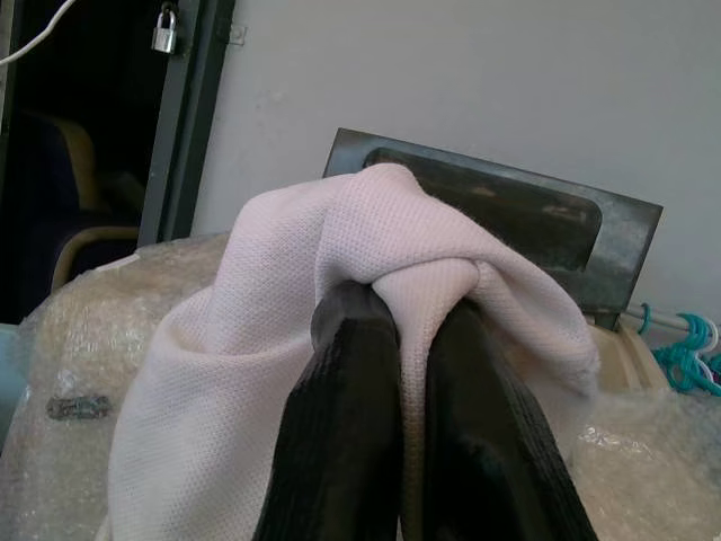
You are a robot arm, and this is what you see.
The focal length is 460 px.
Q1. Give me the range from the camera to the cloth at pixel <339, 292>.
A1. 8.5 cm

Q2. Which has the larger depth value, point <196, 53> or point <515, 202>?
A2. Point <196, 53>

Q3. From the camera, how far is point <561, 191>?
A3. 57.3 cm

